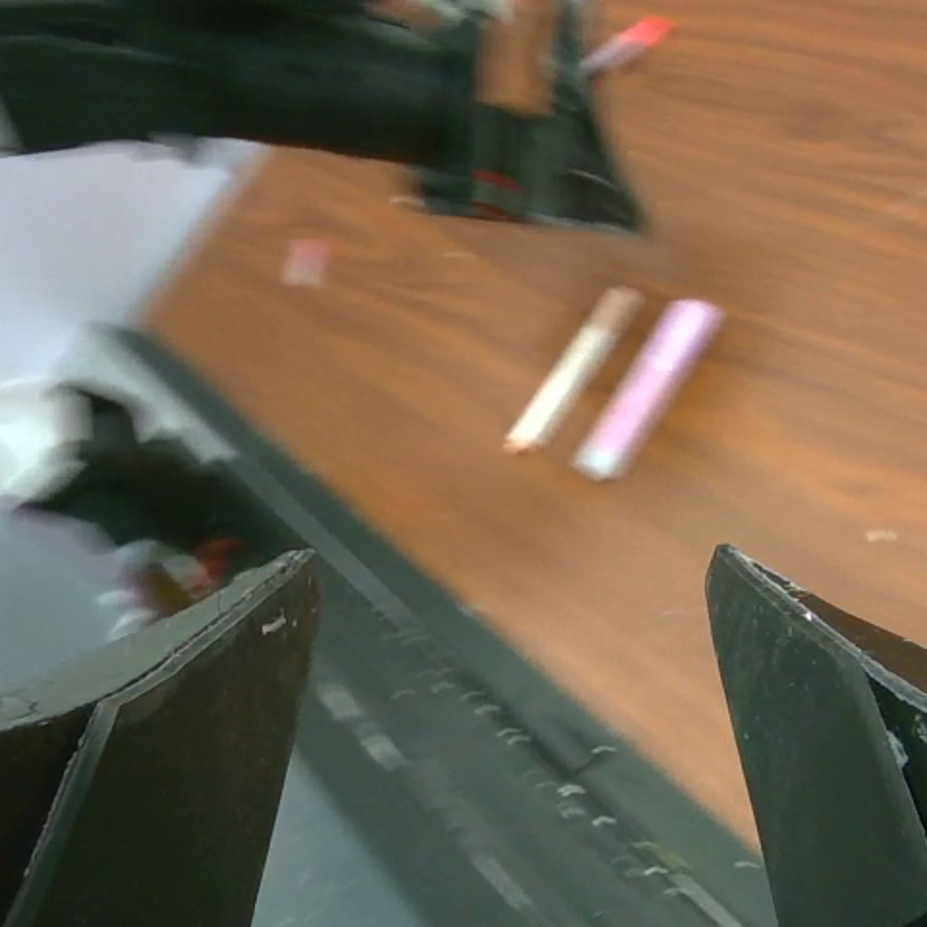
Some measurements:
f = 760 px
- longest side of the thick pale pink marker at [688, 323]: 12 cm.
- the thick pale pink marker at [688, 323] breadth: 3 cm.
